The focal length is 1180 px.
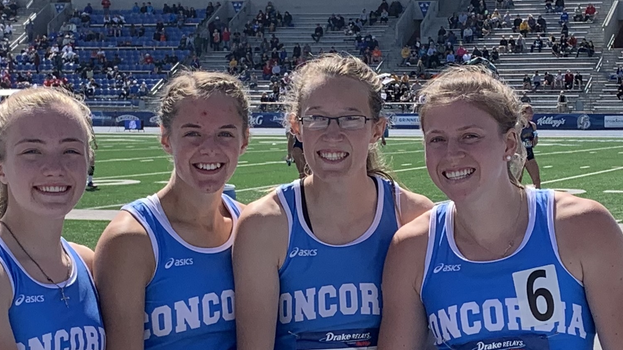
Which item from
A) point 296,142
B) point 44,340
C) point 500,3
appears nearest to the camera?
point 44,340

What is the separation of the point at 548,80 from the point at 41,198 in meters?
50.0

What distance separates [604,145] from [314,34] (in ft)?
86.0

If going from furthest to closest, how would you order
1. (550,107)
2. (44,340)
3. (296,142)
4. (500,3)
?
1. (500,3)
2. (550,107)
3. (296,142)
4. (44,340)

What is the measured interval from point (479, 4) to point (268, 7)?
36.8 ft

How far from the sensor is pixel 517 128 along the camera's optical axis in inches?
125

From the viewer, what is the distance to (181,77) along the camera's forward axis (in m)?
3.35

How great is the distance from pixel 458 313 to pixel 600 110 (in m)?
48.2

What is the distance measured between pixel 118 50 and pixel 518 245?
60.7 m

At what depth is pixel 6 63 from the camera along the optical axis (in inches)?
2441

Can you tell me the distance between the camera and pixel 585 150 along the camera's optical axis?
113 ft

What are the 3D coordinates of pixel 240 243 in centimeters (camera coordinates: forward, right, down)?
(320, -19, 19)

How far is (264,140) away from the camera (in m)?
40.9

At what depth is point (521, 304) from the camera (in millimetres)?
3007

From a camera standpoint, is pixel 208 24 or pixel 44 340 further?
pixel 208 24

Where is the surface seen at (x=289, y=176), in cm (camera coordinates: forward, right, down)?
(2626, -48, 4)

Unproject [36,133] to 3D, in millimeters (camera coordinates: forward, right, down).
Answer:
(3012, -696, -105)

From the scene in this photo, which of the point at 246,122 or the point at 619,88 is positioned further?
the point at 619,88

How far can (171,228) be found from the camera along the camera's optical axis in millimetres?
3206

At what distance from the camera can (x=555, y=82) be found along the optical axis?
5200 cm

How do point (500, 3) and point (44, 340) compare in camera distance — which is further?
point (500, 3)

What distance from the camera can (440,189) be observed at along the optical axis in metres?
2.98

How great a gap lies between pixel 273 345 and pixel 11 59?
6182cm
